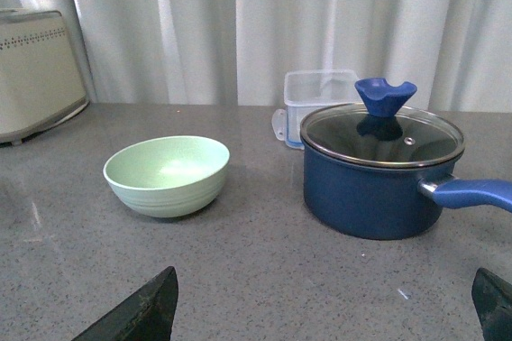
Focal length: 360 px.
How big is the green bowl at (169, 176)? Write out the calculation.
Actual span ≈ 12.3 cm
Edge pixels: (105, 176), (225, 176)
Span in the image = 225 − 105 = 120 px
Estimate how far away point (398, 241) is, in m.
0.367
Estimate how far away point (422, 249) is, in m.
0.356
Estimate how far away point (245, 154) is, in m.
0.553
